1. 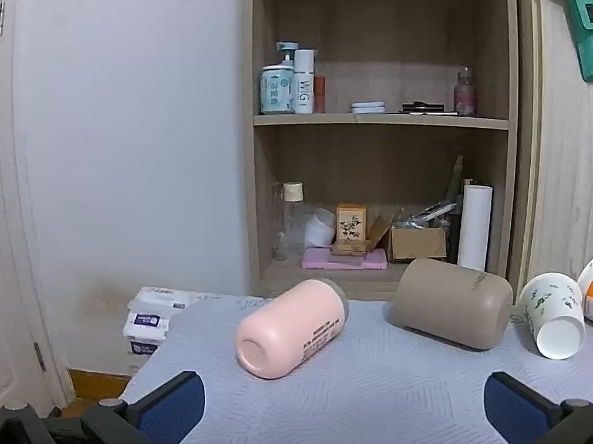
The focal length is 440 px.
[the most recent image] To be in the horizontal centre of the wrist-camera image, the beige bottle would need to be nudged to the left.
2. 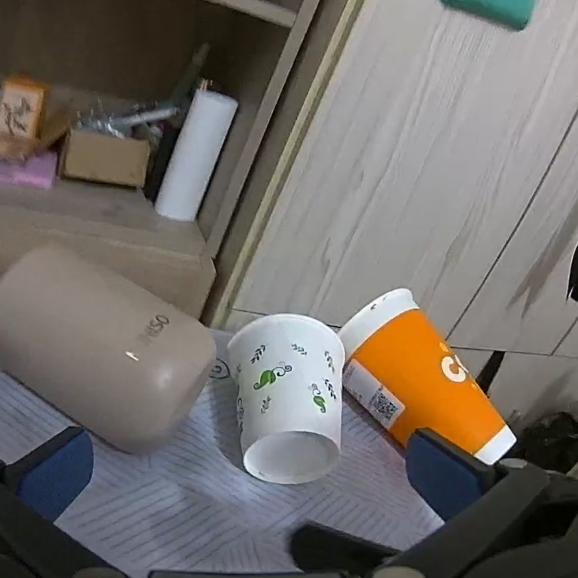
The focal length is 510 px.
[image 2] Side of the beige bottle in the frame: left.
